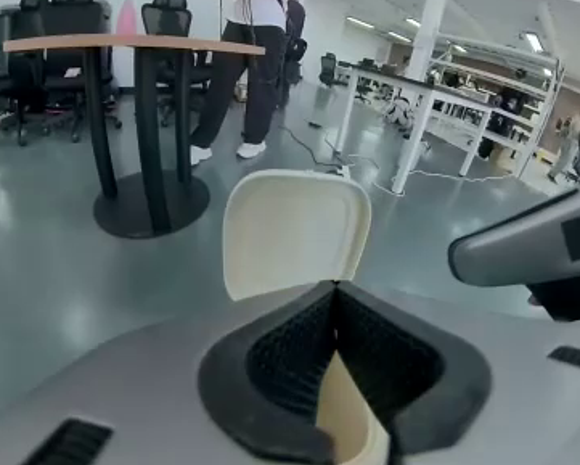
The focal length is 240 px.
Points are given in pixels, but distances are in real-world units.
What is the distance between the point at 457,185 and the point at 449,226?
733 millimetres

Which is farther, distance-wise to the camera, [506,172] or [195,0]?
[506,172]

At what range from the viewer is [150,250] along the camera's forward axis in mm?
925

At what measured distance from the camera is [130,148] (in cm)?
149.0

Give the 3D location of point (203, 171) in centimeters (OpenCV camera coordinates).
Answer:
(-52.5, -34.6, 141.2)

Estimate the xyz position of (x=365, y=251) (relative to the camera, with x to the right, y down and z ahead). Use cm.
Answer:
(33.3, 9.4, 107.4)

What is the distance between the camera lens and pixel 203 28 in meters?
2.103

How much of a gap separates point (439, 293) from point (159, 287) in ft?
3.466

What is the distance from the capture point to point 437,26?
228.9 cm

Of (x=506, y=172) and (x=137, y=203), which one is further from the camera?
(x=506, y=172)

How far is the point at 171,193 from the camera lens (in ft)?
3.874

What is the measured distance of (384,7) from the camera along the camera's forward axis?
145.54 inches

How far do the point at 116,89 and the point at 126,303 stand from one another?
110.33 inches

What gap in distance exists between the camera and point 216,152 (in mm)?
1618

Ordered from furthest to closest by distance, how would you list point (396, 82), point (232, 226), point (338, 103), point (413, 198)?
1. point (338, 103)
2. point (413, 198)
3. point (396, 82)
4. point (232, 226)

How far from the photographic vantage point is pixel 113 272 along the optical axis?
824 mm

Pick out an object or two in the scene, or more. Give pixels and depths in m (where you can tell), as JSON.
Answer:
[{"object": "tall round-based table", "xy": [137, 47]}, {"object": "raised lid", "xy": [293, 232], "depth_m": 0.310}, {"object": "person", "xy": [257, 15], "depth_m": 0.996}]

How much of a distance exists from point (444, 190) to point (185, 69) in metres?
1.885
